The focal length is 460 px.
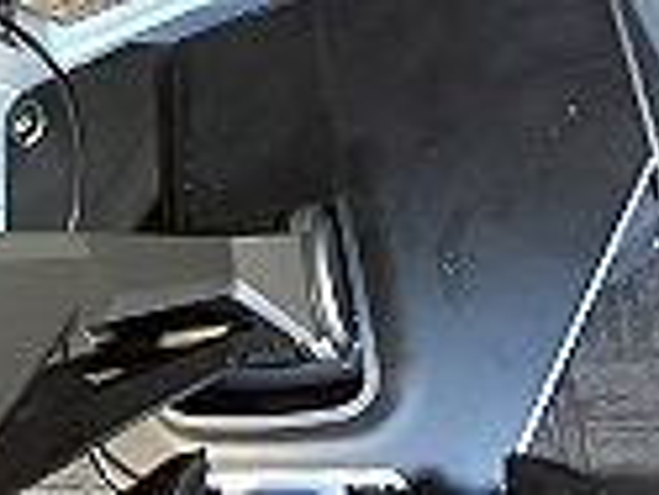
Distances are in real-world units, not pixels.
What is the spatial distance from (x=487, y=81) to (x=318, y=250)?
0.685 feet

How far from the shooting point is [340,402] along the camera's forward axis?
1.272 ft

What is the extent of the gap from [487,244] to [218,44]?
37.3cm

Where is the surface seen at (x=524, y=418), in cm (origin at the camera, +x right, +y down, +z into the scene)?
(14.7, 13.1, 36.7)

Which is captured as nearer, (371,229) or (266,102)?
(371,229)

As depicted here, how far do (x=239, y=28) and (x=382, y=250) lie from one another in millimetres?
317

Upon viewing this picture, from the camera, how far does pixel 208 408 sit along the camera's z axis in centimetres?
42.4

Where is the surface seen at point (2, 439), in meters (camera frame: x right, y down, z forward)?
(-0.091, 0.054, 0.118)

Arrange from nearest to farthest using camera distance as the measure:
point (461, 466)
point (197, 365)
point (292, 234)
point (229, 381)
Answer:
point (197, 365) → point (292, 234) → point (461, 466) → point (229, 381)

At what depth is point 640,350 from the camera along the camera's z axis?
2.115ft

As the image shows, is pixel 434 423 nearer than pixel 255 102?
Yes

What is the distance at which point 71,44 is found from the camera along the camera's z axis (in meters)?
0.73

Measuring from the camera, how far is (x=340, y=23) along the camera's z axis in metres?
0.44

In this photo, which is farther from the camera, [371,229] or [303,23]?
[303,23]

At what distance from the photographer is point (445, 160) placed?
1.317 feet

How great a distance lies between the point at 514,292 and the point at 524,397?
3.16 inches

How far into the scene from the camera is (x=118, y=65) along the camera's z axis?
1.663 ft

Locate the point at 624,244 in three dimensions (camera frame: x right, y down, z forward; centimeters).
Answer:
(22.2, -0.2, 37.4)

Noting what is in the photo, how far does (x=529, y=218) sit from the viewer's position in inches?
15.00

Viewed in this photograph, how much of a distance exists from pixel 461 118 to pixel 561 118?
7.4cm

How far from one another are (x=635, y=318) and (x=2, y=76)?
3.055ft

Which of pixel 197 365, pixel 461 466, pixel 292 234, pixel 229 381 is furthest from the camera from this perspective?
pixel 229 381

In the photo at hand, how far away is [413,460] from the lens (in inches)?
15.00
